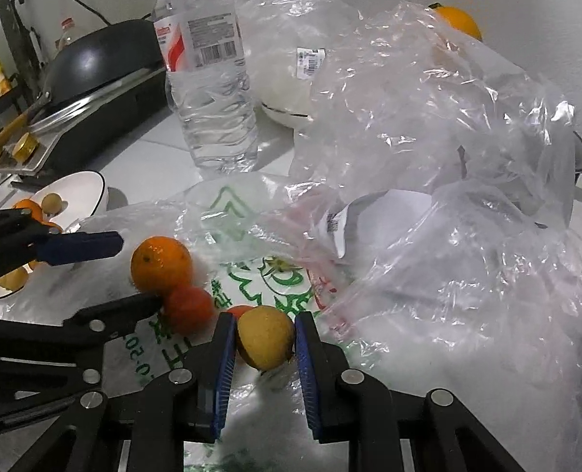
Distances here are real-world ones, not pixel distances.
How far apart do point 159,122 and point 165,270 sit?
1.151 feet

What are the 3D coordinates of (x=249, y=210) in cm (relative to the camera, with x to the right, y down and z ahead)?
(-2.6, -1.6, 19.1)

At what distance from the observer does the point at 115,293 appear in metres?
0.181

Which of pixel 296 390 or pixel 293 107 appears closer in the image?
pixel 296 390

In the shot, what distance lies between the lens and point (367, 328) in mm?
136

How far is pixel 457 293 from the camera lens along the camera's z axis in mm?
115

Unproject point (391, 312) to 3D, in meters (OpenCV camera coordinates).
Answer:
(0.048, 0.036, 0.133)

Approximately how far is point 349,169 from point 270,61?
7.64 inches

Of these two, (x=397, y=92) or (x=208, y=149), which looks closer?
(x=397, y=92)

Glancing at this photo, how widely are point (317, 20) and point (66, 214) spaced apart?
1.085ft

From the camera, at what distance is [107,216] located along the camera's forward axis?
17.4cm

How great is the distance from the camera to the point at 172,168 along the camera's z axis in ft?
0.979

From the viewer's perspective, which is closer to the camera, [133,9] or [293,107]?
[293,107]

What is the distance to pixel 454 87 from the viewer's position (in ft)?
0.304

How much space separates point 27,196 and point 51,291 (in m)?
0.320

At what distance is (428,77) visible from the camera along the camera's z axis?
0.335ft

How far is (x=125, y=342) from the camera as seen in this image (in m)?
0.156

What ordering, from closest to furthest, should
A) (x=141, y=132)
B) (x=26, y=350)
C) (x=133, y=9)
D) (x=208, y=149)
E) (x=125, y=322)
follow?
(x=26, y=350) < (x=125, y=322) < (x=208, y=149) < (x=141, y=132) < (x=133, y=9)

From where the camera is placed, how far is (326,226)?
13.6 centimetres

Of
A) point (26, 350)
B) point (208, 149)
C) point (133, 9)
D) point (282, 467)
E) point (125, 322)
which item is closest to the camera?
point (26, 350)

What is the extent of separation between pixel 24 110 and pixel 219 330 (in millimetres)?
1332

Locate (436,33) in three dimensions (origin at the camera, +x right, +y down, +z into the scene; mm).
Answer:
(69, -92, 100)

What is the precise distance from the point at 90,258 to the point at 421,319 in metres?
0.190
